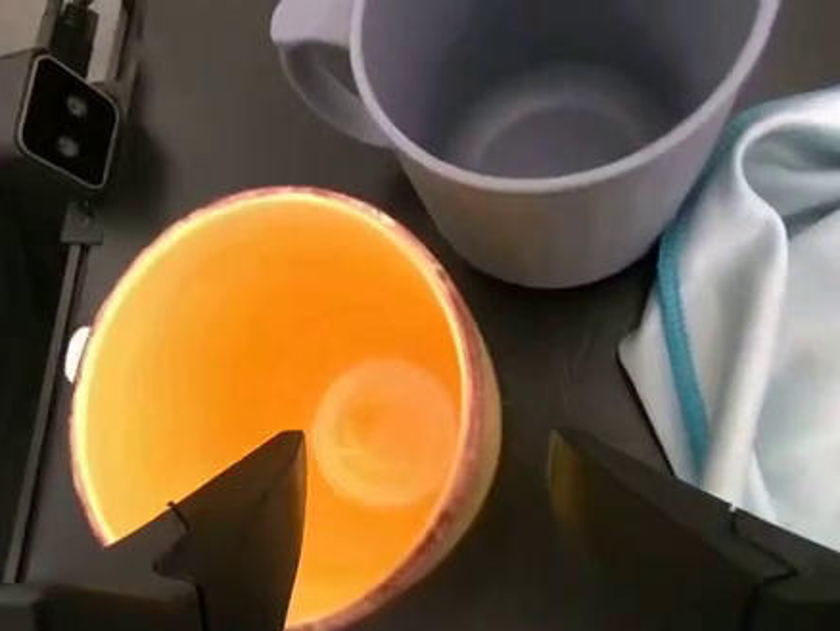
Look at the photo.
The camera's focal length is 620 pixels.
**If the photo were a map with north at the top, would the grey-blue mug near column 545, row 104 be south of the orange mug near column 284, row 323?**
no

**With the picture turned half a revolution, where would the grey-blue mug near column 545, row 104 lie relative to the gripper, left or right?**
left

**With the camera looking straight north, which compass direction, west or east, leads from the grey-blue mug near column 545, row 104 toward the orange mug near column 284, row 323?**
west

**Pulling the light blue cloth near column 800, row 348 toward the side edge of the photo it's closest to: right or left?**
right

